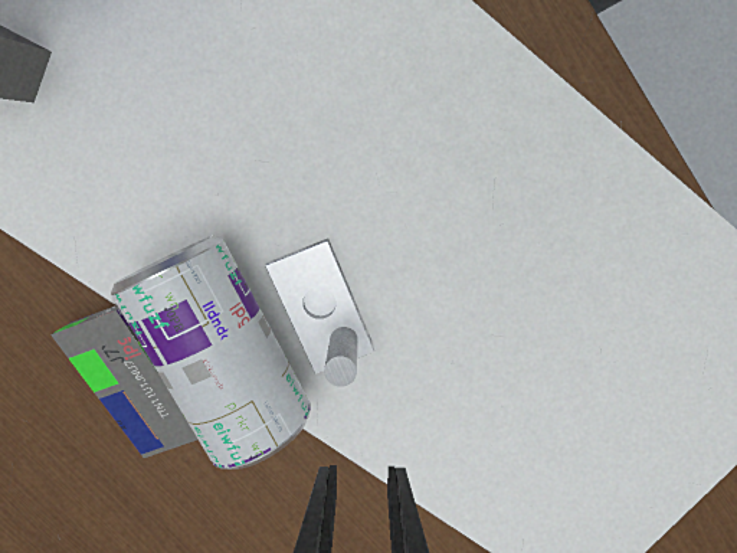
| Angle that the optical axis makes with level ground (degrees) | 76 deg |
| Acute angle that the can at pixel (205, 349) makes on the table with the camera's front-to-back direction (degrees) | 23 deg |
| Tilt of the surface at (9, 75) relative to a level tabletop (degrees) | 90 deg |
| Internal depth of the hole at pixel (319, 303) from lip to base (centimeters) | 0.7 centimeters |
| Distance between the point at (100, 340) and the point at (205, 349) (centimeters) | 9.2 centimeters |
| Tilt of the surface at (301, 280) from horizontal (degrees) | 0 deg |
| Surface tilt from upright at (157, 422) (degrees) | 78 deg |
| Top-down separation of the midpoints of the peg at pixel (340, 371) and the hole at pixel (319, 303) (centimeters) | 2.9 centimeters |
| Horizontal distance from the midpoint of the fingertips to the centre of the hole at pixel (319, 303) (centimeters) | 3.0 centimeters |
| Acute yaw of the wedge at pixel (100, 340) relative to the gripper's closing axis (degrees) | 69 deg |
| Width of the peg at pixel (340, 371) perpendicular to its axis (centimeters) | 1.8 centimeters |
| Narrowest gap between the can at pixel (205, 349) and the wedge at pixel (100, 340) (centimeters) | 1.5 centimeters |
